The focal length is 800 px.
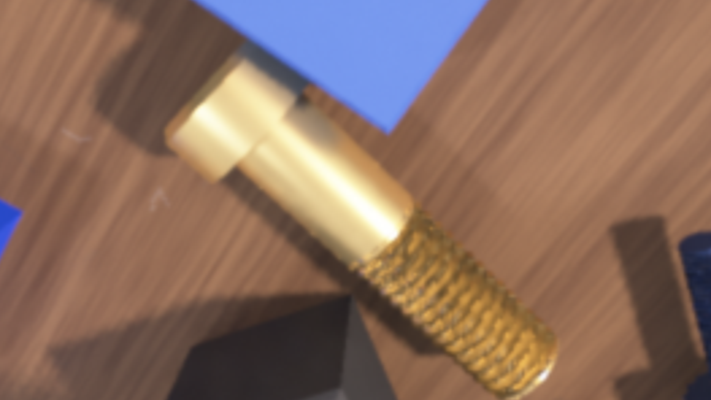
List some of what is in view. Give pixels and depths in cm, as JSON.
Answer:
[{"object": "bolt", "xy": [360, 217], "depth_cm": 12.3}]

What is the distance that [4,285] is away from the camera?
0.500 ft

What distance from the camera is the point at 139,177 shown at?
14.3cm

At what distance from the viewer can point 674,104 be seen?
0.134 meters

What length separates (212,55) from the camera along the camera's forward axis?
135 millimetres

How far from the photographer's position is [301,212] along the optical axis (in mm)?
124

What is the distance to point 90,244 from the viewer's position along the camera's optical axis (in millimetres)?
149

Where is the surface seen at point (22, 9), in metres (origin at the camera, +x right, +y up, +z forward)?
(-0.054, 0.031, 0.134)

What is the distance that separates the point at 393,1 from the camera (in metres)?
0.099

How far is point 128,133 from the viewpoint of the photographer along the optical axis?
141mm
